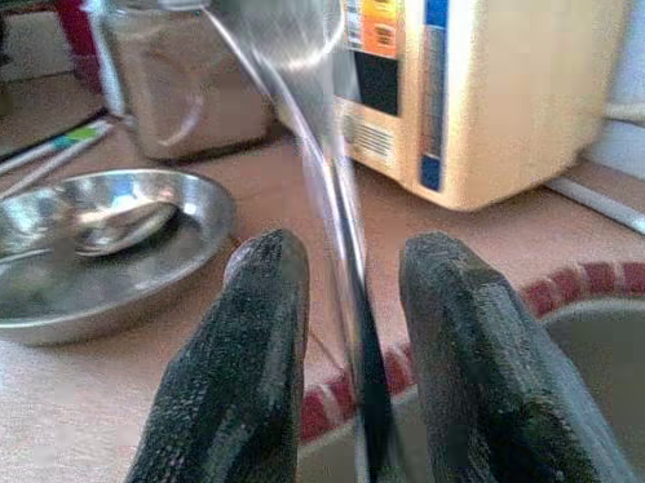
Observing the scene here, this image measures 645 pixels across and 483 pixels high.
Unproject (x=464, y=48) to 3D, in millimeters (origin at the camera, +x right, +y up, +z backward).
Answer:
(69, 94, -249)

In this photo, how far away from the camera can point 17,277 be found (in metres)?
0.28

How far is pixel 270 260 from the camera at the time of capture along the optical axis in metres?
0.09

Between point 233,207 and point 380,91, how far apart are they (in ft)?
0.37

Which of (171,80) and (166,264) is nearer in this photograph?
(166,264)

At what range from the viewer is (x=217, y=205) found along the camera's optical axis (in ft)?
1.00

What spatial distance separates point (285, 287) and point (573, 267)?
0.25m

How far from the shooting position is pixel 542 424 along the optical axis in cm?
5.6

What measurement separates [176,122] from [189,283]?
0.19 meters

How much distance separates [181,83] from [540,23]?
256 millimetres

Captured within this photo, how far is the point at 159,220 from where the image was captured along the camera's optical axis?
32.5 centimetres

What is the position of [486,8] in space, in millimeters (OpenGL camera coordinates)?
(77, 110, -240)

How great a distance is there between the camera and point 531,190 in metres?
0.35

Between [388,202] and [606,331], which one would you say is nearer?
[606,331]

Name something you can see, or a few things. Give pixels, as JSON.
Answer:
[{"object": "thin shiny metal utensil", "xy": [341, 227]}]

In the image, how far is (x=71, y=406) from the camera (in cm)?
21.8

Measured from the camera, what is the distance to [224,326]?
2.67 inches

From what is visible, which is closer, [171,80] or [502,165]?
[502,165]
